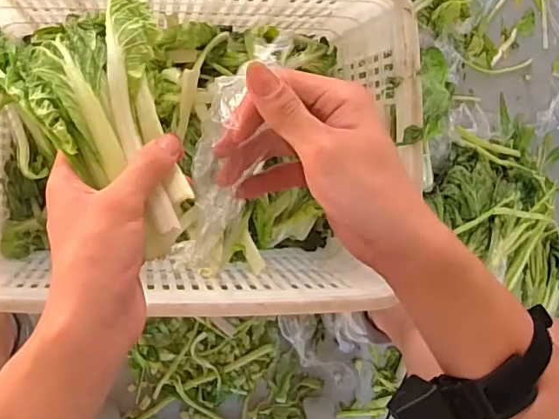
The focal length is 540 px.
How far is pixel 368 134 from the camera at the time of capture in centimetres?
29.1

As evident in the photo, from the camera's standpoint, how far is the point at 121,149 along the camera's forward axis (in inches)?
12.57

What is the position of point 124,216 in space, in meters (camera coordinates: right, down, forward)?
(-0.086, 0.005, 0.290)

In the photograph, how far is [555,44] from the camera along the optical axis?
101.3cm

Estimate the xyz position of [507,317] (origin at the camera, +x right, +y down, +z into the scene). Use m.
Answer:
(0.139, 0.067, 0.299)

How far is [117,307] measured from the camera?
282mm

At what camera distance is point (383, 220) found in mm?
291

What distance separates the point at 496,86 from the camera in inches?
38.14

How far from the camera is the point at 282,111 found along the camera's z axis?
0.29 m

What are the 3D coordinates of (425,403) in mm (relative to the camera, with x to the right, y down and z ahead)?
(94, 122, 312)

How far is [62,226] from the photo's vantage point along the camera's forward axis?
0.29 m

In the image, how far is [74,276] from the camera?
27.0 centimetres
